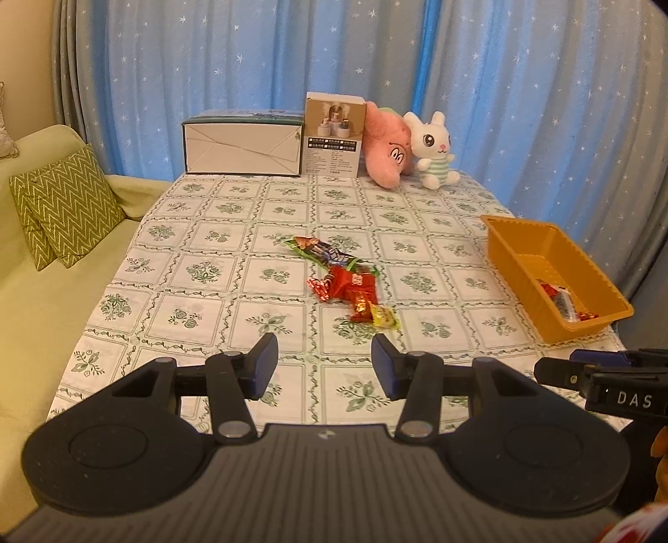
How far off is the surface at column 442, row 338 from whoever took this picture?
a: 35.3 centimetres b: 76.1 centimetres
a: 35.3 centimetres
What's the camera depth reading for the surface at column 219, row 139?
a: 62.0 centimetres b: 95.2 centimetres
a: 62.0 centimetres
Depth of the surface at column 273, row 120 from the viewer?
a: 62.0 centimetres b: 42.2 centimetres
a: 62.0 centimetres
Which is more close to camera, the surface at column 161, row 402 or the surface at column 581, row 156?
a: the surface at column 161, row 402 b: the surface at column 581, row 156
a: the surface at column 161, row 402
